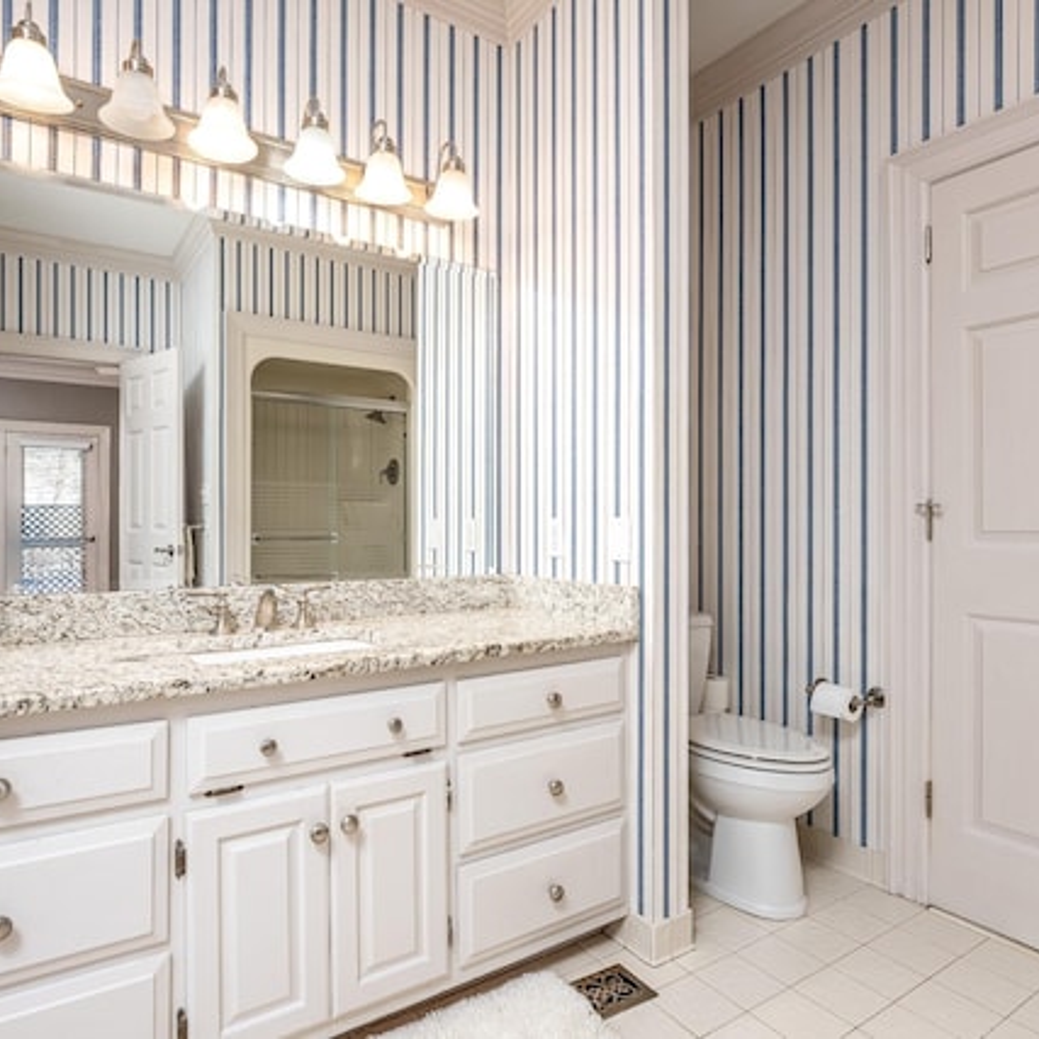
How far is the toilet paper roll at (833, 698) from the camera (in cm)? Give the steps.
Endpoints: (808, 695), (865, 707)
Physical size ≈ 17.8 cm
Size in pixels = √((865 − 808)² + (707 − 695)²) = 58 px
Focal length ≈ 750 px
Distance = focal length × physical size / size in pixels = 750 × 17.8 / 58 = 230.2 cm
